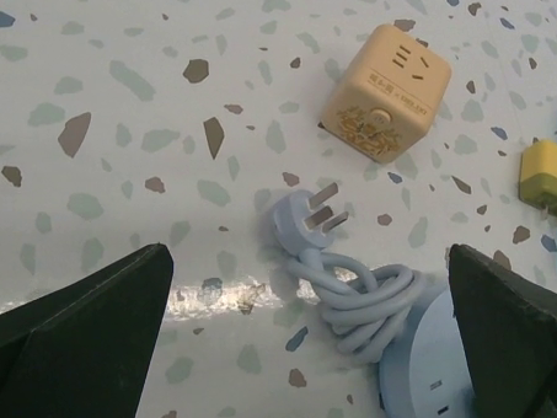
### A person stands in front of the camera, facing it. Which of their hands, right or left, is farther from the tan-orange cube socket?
right

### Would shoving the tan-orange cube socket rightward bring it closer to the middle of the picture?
no

